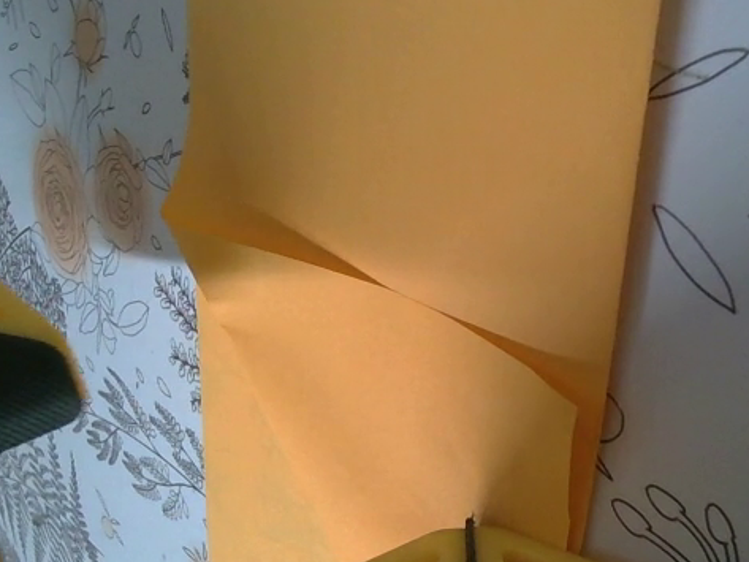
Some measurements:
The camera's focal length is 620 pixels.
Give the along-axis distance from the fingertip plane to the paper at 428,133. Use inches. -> 0.7 in.
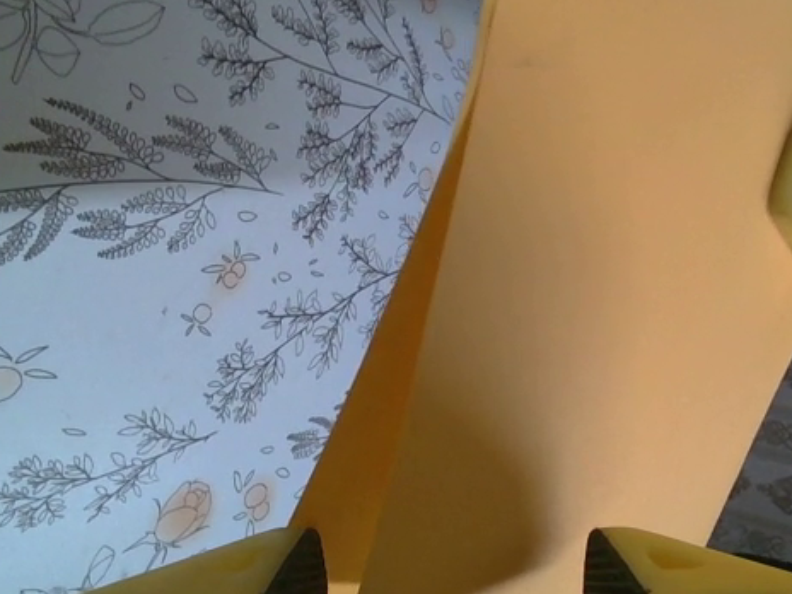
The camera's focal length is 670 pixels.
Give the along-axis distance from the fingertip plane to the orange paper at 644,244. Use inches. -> 0.8 in.
